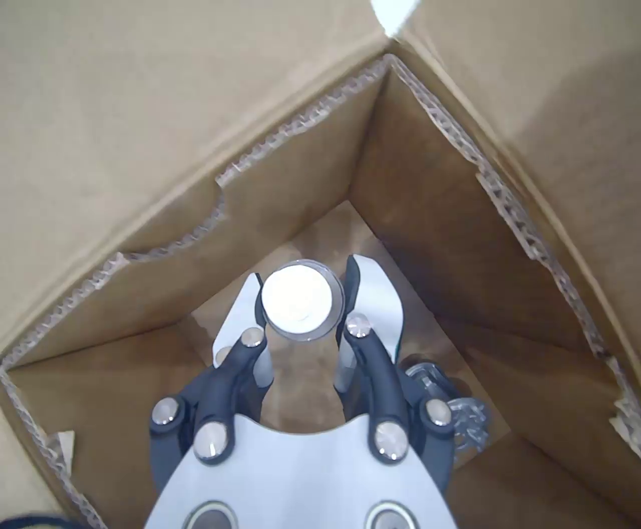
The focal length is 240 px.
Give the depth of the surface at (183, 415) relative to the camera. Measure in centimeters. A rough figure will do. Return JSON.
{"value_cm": 7}

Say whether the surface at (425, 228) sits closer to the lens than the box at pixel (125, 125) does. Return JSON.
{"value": false}

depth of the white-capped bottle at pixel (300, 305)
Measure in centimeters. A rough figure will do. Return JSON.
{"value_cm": 10}

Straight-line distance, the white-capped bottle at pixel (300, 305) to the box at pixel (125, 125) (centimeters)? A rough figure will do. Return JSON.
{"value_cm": 9}

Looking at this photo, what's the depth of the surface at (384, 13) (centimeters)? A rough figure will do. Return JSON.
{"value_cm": 9}

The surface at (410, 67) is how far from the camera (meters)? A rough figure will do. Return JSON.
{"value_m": 0.09}

